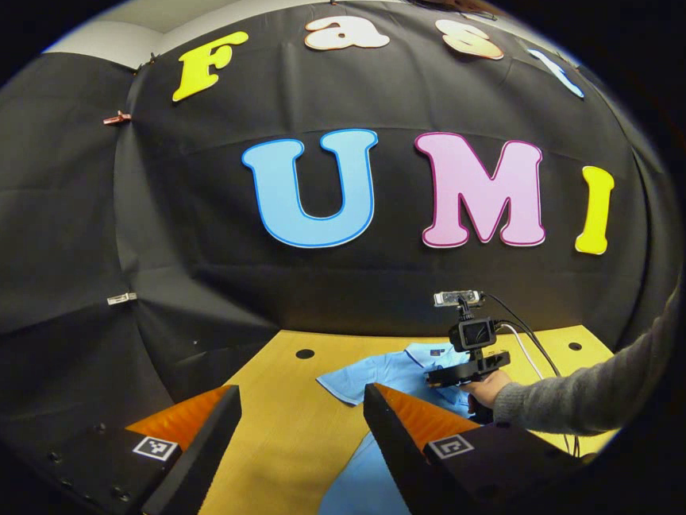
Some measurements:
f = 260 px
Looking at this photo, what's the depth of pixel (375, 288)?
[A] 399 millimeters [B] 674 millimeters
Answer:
[B] 674 millimeters
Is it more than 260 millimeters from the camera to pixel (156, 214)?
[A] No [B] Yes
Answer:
[B] Yes
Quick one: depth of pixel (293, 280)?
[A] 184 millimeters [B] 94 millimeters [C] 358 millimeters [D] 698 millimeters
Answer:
[D] 698 millimeters
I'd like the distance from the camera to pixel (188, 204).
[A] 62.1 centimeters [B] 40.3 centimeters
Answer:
[A] 62.1 centimeters
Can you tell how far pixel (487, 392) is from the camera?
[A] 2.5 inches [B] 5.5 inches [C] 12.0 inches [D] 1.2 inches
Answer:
[C] 12.0 inches
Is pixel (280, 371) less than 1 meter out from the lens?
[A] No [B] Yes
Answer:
[B] Yes
